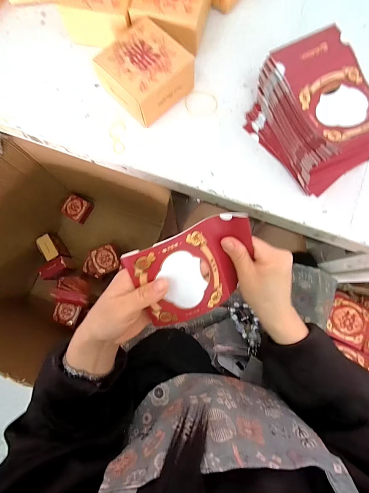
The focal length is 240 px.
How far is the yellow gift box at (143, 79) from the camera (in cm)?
34.6
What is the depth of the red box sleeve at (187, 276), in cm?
26.0
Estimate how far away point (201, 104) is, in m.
0.36
